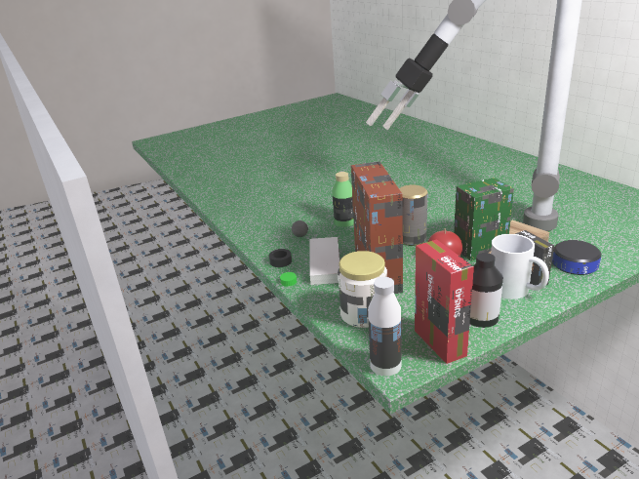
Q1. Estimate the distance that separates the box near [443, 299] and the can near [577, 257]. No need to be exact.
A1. 39 centimeters.

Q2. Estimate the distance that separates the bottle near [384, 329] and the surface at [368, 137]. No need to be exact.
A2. 118 centimeters.

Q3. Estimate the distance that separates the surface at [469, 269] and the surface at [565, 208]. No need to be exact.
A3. 64 centimeters.

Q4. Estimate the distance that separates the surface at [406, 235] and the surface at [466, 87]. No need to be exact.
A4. 79 centimeters.

